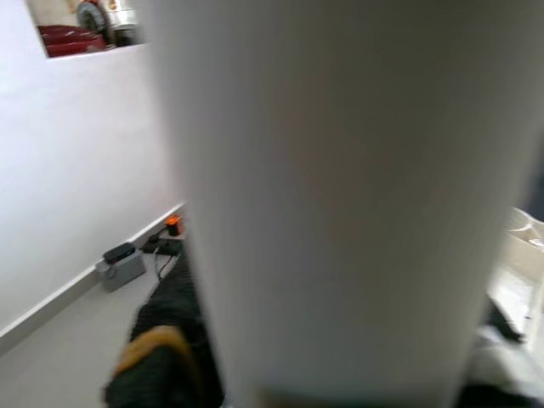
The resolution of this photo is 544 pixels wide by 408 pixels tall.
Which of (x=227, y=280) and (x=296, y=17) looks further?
(x=227, y=280)

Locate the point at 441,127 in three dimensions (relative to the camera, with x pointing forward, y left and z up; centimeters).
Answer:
(4.6, -2.2, 0.9)

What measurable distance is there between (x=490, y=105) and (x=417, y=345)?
0.137 ft

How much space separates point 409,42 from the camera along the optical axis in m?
0.042

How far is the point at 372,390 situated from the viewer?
66 millimetres

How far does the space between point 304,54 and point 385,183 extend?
0.066 feet

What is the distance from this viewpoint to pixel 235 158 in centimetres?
5.1

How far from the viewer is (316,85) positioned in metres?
0.044

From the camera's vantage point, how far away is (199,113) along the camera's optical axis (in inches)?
2.00

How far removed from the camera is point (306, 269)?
0.055m

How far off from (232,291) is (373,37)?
1.79 inches

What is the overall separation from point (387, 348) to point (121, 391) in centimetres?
4.8

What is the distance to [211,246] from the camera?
61mm

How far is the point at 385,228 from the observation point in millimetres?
51

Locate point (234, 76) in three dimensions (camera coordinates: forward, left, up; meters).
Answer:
(0.046, 0.005, 0.016)

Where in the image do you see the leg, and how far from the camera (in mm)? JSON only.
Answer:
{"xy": [340, 195], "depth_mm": 49}
